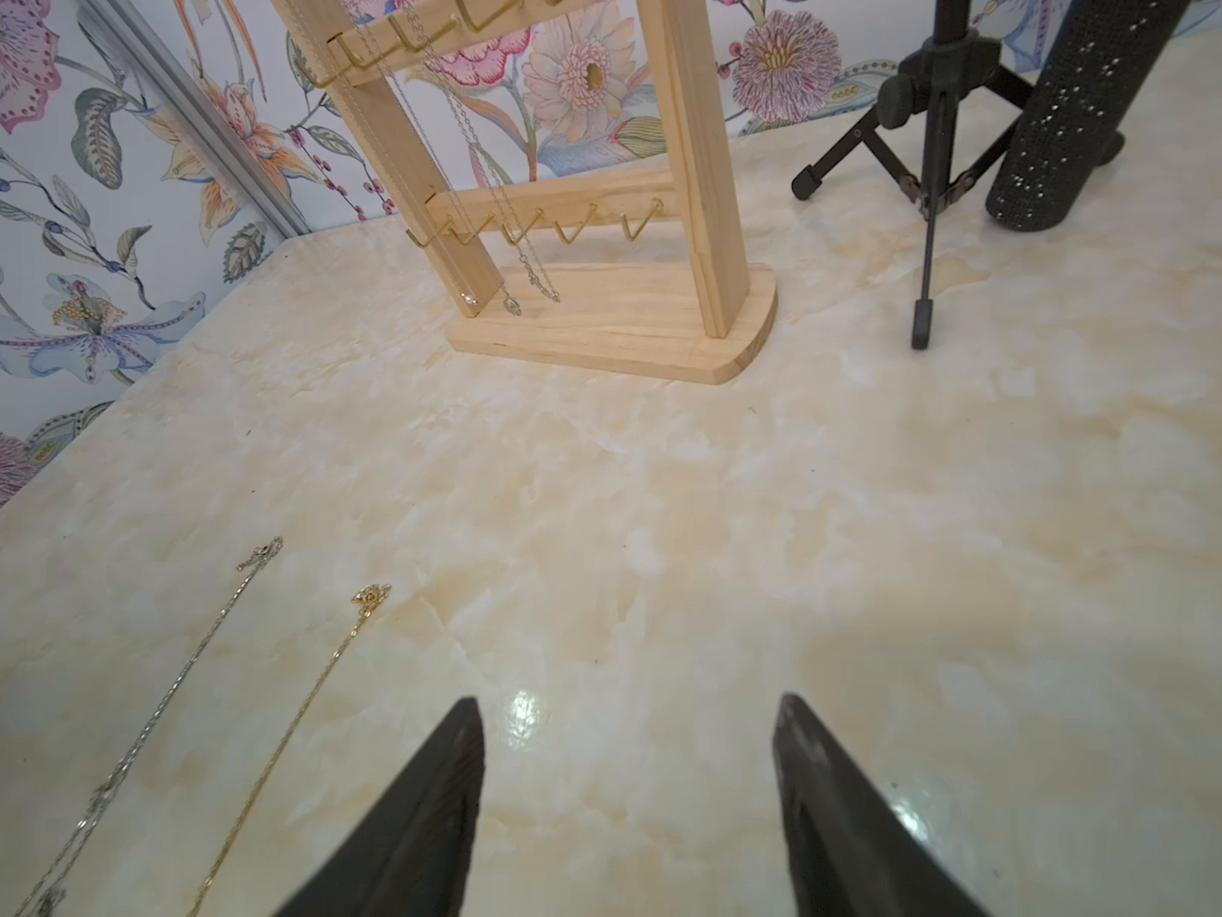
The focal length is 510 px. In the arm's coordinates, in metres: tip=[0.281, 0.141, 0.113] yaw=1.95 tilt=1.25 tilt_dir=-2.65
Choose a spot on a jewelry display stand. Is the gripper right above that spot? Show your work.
Jewelry display stand: at (677, 319)
Spot straight below the gripper: (732, 833)
Error right in the picture: about 0.002 m
Error up in the picture: about 0.241 m
Picture right, in the arm's axes = (cos(yaw), sin(yaw)) = (cos(1.95), sin(1.95)) = (-0.370, 0.929)
Picture up, in the arm's axes = (-sin(yaw), cos(yaw)) = (-0.929, -0.370)
Move = error right * picture right + error up * picture up = 0.002 * (-0.370, 0.929) + 0.241 * (-0.929, -0.370) = (-0.225, -0.087) m
New position = tip + move = (0.281, 0.141) + (-0.225, -0.087) = (0.056, 0.054) m
Distance to move = sqrt((-0.225)^2 + (-0.087)^2) = 0.241 m
Lined up (within 0.02 m)? 0.241 >= 0.02, so no
